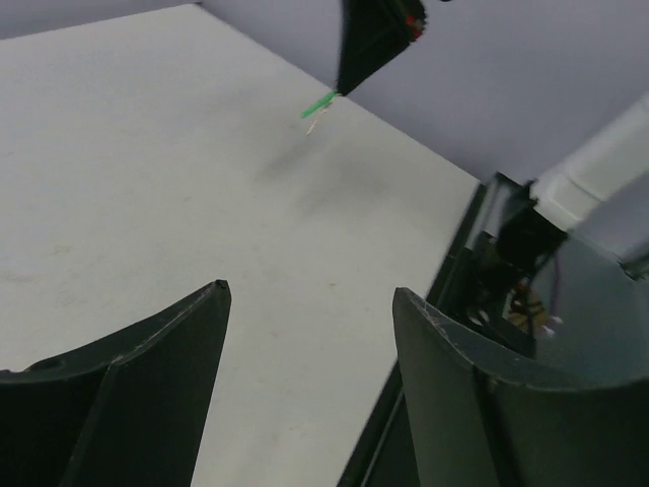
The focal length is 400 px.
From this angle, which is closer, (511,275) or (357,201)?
(511,275)

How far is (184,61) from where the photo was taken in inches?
26.46

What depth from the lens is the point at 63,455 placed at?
6.1cm

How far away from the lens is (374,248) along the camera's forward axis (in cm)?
54.5

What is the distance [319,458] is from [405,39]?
1.271 ft

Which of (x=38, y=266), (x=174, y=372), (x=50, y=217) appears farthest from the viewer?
(x=50, y=217)

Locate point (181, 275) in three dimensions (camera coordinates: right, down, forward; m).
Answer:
(-0.150, 0.029, 0.421)

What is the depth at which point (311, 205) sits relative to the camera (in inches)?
21.91

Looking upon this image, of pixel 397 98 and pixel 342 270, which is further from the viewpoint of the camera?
pixel 397 98

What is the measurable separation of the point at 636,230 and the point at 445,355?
0.83 meters

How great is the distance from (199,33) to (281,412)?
701mm

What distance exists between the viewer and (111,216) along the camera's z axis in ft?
1.43

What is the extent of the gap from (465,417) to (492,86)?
760 mm

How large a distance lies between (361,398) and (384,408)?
1.07 inches

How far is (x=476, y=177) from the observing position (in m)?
0.81

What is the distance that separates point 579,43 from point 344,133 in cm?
38.9

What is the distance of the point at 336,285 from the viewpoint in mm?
482

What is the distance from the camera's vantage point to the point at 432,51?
0.72 meters

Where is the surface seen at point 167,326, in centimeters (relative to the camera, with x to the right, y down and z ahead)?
(-3.9, 1.9, 9.9)

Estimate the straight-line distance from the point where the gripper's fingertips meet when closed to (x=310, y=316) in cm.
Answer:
30.0

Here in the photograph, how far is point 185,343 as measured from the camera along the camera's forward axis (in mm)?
105

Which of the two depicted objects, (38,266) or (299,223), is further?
(299,223)

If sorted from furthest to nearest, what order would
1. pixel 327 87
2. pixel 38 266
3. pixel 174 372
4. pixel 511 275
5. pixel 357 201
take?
pixel 327 87 > pixel 357 201 > pixel 511 275 > pixel 38 266 > pixel 174 372

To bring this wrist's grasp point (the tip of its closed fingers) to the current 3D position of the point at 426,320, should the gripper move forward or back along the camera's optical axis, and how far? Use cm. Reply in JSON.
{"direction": "back", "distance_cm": 4.3}

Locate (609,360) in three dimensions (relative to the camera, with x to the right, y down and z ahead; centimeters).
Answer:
(41.1, 16.1, 56.4)

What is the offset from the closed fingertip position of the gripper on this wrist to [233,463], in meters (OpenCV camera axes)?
(-0.069, 0.162, 0.181)

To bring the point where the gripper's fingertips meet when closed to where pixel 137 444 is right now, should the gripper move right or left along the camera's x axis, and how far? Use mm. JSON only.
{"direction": "left", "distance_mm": 33}
